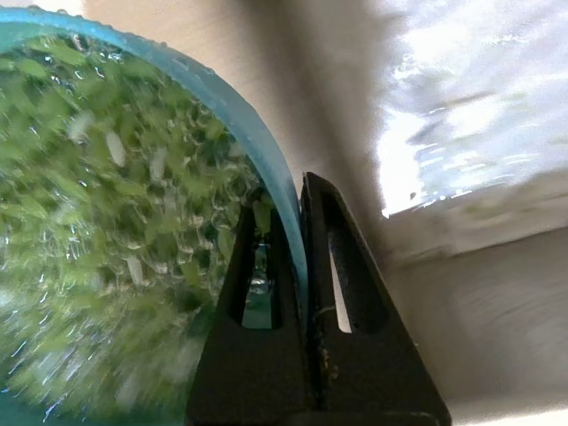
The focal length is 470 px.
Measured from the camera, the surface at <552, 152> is 0.415 meters away.
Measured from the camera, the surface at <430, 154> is 0.435 meters away.
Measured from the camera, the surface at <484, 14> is 0.389 meters away.
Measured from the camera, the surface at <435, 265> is 0.460 meters away.
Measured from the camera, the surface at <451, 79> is 0.408 meters away.
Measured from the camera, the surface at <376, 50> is 0.403 meters away.
